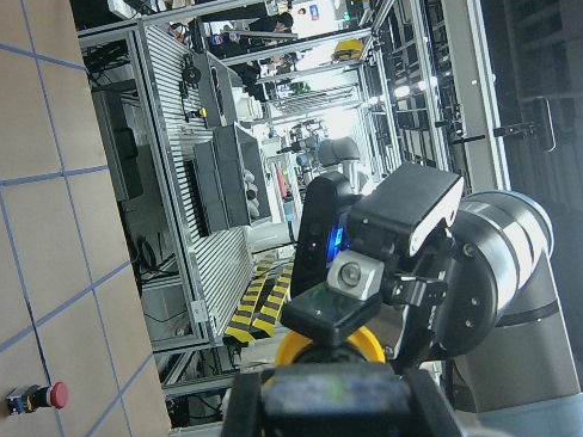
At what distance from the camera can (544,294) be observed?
15.35 inches

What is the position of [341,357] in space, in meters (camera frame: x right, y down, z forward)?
(0.017, 0.046, 0.186)

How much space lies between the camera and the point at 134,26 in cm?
198.9

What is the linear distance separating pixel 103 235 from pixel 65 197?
0.563 ft

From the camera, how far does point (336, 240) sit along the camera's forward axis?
34.0 centimetres

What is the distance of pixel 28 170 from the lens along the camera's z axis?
98.6 centimetres

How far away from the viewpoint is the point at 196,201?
2239 millimetres

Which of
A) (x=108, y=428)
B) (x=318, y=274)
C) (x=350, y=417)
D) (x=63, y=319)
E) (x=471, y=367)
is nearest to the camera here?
(x=350, y=417)

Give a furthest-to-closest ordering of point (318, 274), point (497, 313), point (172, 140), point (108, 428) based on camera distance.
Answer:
point (172, 140) → point (108, 428) → point (318, 274) → point (497, 313)

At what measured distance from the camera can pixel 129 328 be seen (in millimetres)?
1310

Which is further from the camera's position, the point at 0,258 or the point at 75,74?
the point at 75,74

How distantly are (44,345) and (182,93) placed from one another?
1.598 meters

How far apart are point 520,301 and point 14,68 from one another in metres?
0.969

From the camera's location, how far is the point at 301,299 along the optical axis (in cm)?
19.0

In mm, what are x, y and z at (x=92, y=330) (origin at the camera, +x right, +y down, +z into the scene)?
(-402, 226, 1123)

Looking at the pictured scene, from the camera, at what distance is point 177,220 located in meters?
2.006

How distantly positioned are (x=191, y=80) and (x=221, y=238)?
746 mm

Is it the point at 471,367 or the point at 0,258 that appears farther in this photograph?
the point at 0,258

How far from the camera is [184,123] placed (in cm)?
230.5

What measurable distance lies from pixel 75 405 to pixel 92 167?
1.726ft

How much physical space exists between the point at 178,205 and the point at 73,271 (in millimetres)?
936

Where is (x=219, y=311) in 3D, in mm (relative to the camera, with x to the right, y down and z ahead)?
(-296, 379, 2274)

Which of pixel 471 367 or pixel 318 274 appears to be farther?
pixel 471 367
